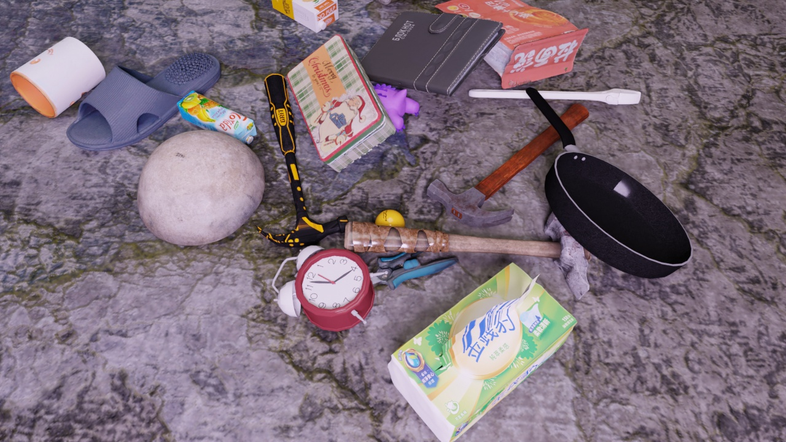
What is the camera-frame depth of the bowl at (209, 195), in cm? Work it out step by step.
Opposite edges: (137, 188), (264, 188)
True size across the line of sight ≈ 17.1 cm
Size in pixels = 264 - 137 = 127 px
Focal length ≈ 560 px
Depth = focal length · true size / size in pixels = 560 · 17.1 / 127 = 75.4 cm
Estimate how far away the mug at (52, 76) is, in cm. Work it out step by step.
Opposite edges: (25, 101), (92, 51)
True size across the line of sight ≈ 13.0 cm
Size in pixels = √((92 - 25)² + (101 - 51)²) = 84 px
Depth = focal length · true size / size in pixels = 560 · 13.0 / 84 = 86.7 cm
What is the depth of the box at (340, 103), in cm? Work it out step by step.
Opposite edges: (312, 54), (364, 154)
True size across the line of sight ≈ 17.2 cm
Size in pixels = √((364 - 312)² + (154 - 54)²) = 113 px
Depth = focal length · true size / size in pixels = 560 · 17.2 / 113 = 85.2 cm
